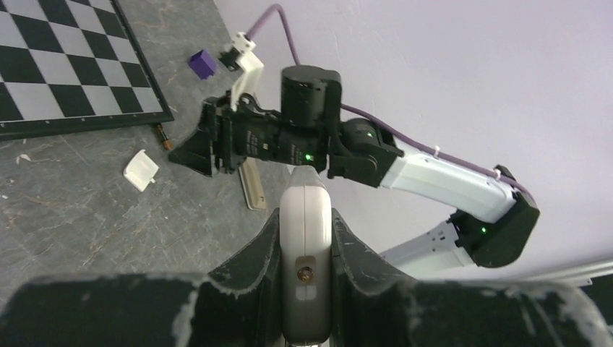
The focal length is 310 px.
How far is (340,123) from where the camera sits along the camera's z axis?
0.365 meters

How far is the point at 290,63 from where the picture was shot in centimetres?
82.3

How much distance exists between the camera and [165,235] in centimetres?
39.4

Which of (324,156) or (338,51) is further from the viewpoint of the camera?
(338,51)

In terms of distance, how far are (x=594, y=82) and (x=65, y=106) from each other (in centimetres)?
95.3

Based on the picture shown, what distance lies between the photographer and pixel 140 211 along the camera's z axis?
0.373m

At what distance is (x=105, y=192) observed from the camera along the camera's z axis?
341mm

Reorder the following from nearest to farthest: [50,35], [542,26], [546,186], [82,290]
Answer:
[82,290] → [50,35] → [542,26] → [546,186]

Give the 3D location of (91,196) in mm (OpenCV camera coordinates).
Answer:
(-231, 23, 324)

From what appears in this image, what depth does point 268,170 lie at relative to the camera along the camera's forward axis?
2.407 feet

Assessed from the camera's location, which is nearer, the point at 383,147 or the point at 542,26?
the point at 383,147

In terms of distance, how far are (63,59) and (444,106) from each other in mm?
731

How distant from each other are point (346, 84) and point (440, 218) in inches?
16.82

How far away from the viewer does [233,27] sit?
33.08 inches

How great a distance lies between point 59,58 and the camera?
323mm

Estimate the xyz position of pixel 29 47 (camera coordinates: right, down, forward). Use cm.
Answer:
(-27.3, -12.3, 30.0)

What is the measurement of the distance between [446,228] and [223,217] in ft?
1.171
